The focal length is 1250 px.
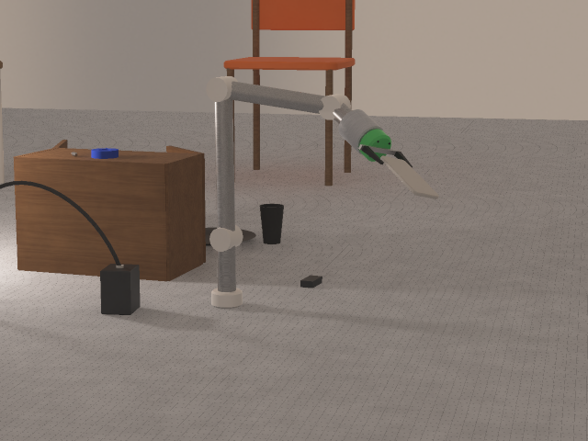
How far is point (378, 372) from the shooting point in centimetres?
231.6

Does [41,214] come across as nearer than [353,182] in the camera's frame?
Yes

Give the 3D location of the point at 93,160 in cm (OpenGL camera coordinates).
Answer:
(-49.5, 14.8, -308.9)

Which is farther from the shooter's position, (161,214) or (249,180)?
(249,180)

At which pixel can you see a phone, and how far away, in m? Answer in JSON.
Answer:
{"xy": [409, 177], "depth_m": 2.551}

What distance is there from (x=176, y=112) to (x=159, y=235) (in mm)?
4857

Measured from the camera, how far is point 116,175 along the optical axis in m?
3.068

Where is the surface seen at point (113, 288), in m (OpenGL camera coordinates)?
(-0.394, -0.147, -2.731)

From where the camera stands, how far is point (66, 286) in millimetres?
3020

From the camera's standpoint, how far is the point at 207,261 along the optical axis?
331.3 centimetres

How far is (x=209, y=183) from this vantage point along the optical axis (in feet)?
15.599

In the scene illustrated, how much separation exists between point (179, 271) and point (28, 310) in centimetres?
47.3

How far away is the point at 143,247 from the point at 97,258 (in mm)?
131

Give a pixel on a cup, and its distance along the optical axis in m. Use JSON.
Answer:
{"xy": [271, 222], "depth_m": 3.531}

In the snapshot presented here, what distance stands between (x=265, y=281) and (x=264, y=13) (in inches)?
86.40

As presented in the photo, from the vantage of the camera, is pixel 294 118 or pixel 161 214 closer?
pixel 161 214

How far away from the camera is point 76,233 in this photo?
123.19 inches

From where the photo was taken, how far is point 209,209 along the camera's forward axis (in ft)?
13.583

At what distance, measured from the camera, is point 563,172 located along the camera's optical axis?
199.94 inches
